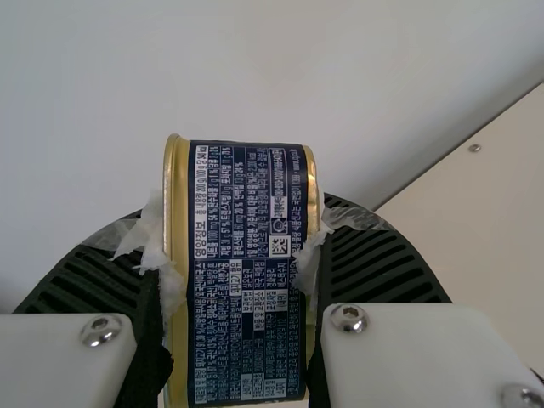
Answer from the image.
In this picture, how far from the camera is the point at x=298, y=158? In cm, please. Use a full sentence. The point at x=298, y=158 is at a depth of 10.5 centimeters.
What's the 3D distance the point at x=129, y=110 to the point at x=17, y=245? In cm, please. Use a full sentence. The real-world distance between the point at x=129, y=110 and the point at x=17, y=245 is approximately 17.6 centimeters.
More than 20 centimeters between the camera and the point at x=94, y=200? Yep
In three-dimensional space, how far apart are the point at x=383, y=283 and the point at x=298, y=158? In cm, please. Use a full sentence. The point at x=383, y=283 and the point at x=298, y=158 sit about 4.5 centimeters from each other.
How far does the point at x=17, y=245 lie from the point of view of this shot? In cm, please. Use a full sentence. Along the camera's viewing axis, the point at x=17, y=245 is 32.4 centimeters out.
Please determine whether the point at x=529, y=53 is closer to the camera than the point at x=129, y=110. Nope
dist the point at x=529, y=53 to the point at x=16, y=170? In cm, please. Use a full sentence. In the real scene, the point at x=529, y=53 and the point at x=16, y=170 are separated by 66.2 centimeters, point to point.
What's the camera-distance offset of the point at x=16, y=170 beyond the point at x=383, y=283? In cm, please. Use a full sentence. From the camera, the point at x=16, y=170 is more distant than the point at x=383, y=283 by 20.8 centimeters.
